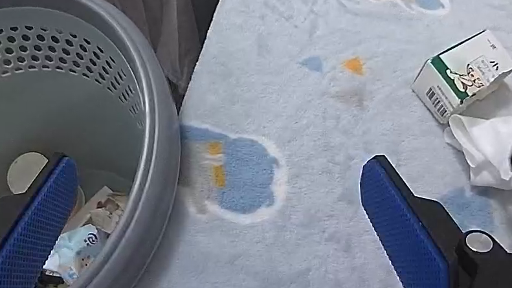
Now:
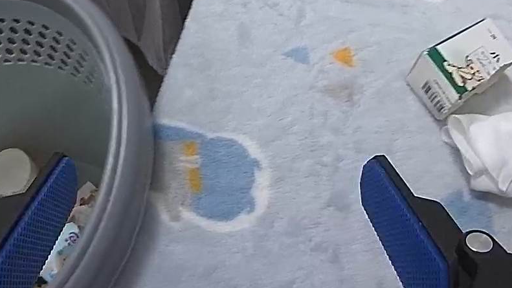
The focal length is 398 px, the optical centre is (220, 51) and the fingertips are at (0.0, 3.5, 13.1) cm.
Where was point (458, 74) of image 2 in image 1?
[459, 81]
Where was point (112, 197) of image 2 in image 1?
[145, 191]
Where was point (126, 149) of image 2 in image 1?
[158, 147]
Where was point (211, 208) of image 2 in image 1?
[234, 202]
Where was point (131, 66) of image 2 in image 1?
[160, 72]
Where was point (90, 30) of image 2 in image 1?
[121, 38]
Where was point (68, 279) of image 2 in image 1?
[103, 265]
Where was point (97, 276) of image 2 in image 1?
[129, 263]
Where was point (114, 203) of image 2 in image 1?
[147, 196]
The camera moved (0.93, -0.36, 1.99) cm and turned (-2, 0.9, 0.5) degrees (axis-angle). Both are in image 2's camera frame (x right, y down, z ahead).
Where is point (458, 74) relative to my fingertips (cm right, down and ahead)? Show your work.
Same point in image 1: (459, 81)
Lens distortion: too large to triangulate
Depth by eye ~ 20.2 cm
Right of the camera ~ 13.9 cm
Down from the camera ~ 1.4 cm
Offset = (right, down, depth) - fingertips = (13.9, 1.4, 20.2) - (0.0, 3.5, 13.1) = (13.9, -2.1, 7.1) cm
Between the fingers? no
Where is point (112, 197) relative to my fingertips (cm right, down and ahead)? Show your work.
Same point in image 1: (145, 191)
Lens distortion: too large to triangulate
Depth by eye ~ 15.8 cm
Right of the camera ~ -4.6 cm
Down from the camera ~ 6.3 cm
Offset = (right, down, depth) - fingertips = (-4.6, 6.3, 15.8) - (0.0, 3.5, 13.1) = (-4.6, 2.8, 2.7) cm
Between the fingers? no
